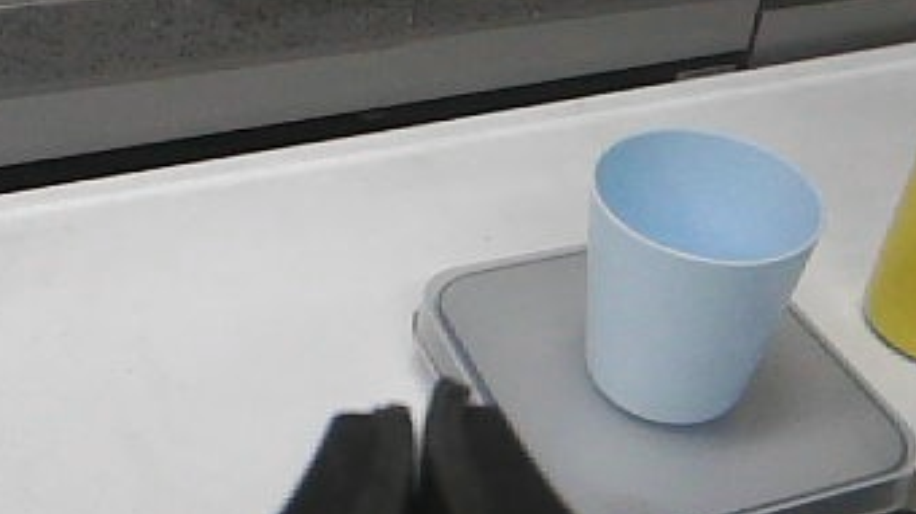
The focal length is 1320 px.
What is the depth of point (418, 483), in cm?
12.0
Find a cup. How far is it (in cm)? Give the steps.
Pixel: (701, 230)
Edge pixels: (686, 422), (712, 136)
Span in the image = √((712 - 686)² + (422 - 136)²) = 287 px
Physical span ≈ 9.8 cm
Depth = focal length × physical span / span in the image = 1320 × 9.8 / 287 = 45.1 cm
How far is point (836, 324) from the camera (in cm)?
56.3
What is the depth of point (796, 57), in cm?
76.6
